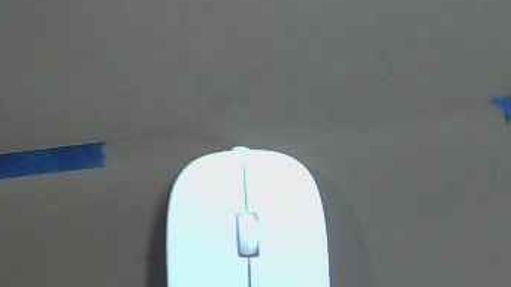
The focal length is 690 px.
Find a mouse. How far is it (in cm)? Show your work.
Location: (248, 257)
Edge pixels: (168, 277), (327, 277)
Apparent size = 327 − 168 = 159 px
Actual size ≈ 5.7 cm
Distance from the camera = focal length × actual size / apparent size = 690 × 5.7 / 159 = 24.7 cm
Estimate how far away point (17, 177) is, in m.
0.256
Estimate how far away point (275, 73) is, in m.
0.247
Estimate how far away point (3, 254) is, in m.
0.260
